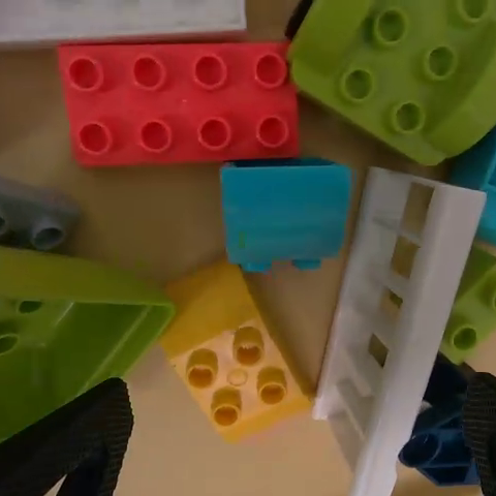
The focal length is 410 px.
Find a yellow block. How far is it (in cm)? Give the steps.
Pixel: (237, 369)
Edge pixels: (183, 278), (269, 426)
Span in the image = √((269 - 183)² + (426 - 278)²) = 171 px
Real span ≈ 5.8 cm
Distance = focal length × real span / span in the image = 410 × 5.8 / 171 = 13.9 cm
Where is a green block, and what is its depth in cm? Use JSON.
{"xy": [425, 74], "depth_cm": 10.7}
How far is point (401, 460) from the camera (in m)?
0.126
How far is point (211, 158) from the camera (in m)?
0.116
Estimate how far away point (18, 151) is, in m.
0.120
